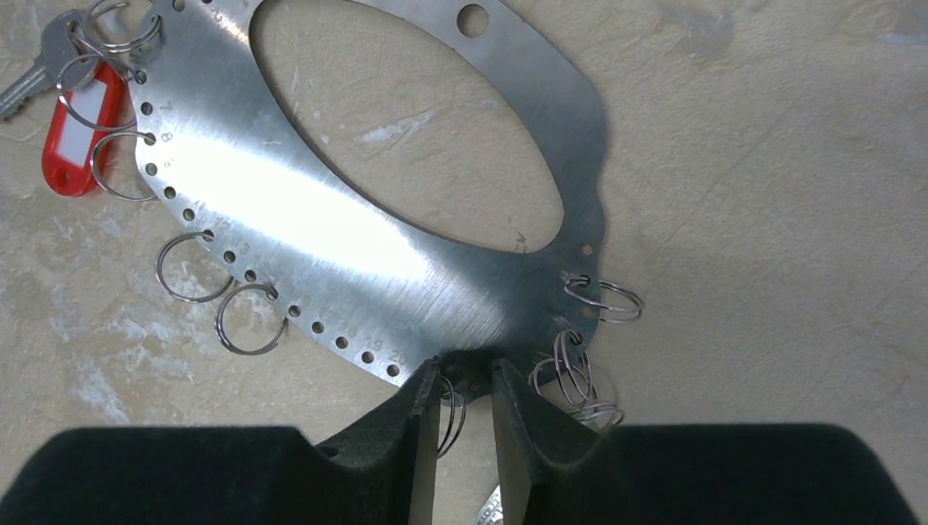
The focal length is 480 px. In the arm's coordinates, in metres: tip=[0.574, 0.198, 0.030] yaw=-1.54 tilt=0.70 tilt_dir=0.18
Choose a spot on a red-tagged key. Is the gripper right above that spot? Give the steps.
Red-tagged key: pixel (94, 101)
Where the gripper would land: (468, 348)
Gap right in the image ≈ -0.125 m
Gap up in the image ≈ 0.080 m
Image right, in the arm's axes = (cos(yaw), sin(yaw)) = (cos(-1.54), sin(-1.54)) = (0.031, -1.000)
Image up, in the arm's axes = (-sin(yaw), cos(yaw)) = (1.000, 0.031)
Move = gap right · image right + gap up · image up = -0.125 · (0.031, -1.000) + 0.080 · (1.000, 0.031) = (0.076, 0.127) m
Goal = tip + move = (0.574, 0.198) + (0.076, 0.127) = (0.650, 0.325) m
Length of the move = √(0.076² + 0.127²) = 0.148 m
Lined up (within 0.02 m)? 0.148 ≥ 0.02, so no
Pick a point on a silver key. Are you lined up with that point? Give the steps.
Silver key: pixel (59, 51)
Where the gripper would land: (468, 348)
Gap right in the image ≈ -0.137 m
Gap up in the image ≈ 0.096 m
Image right, in the arm's axes = (cos(yaw), sin(yaw)) = (cos(-1.54), sin(-1.54)) = (0.031, -1.000)
Image up, in the arm's axes = (-sin(yaw), cos(yaw)) = (1.000, 0.031)
Move = gap right · image right + gap up · image up = -0.137 · (0.031, -1.000) + 0.096 · (1.000, 0.031) = (0.092, 0.140) m
Goal = tip + move = (0.574, 0.198) + (0.092, 0.140) = (0.666, 0.338) m
Length of the move = √(0.092² + 0.140²) = 0.168 m
Lined up (within 0.02 m)? 0.168 ≥ 0.02, so no
